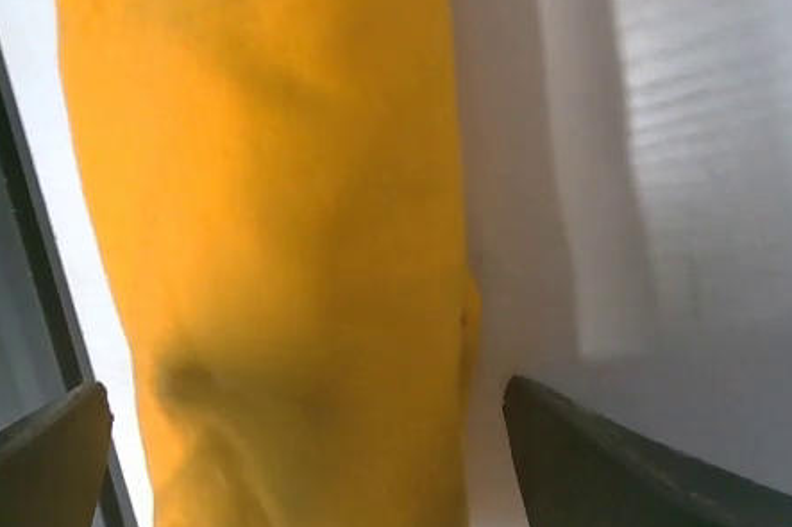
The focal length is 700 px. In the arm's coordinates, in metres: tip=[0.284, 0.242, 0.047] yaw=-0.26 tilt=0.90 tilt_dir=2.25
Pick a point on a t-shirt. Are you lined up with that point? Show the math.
T-shirt: at (278, 236)
Where the gripper would land if it went straight down: (309, 397)
Offset right in the picture ≈ 0.008 m (as if seen from straight overhead; perspective puts the point's pixel left of the landing spot)
Offset up in the picture ≈ 0.040 m
Picture right, in the arm's axes = (cos(yaw), sin(yaw)) = (cos(-0.26), sin(-0.26)) = (0.966, -0.257)
Picture up, in the arm's axes = (-sin(yaw), cos(yaw)) = (0.257, 0.966)
Move = offset right × picture right + offset up × picture up = 0.008 × (0.966, -0.257) + 0.040 × (0.257, 0.966) = (0.018, 0.037) m
Goal = tip + move = (0.284, 0.242) + (0.018, 0.037) = (0.302, 0.279) m
Length of the move = √(0.018² + 0.037²) = 0.041 m
Lined up (within 0.02 m)? 0.041 ≥ 0.02, so no
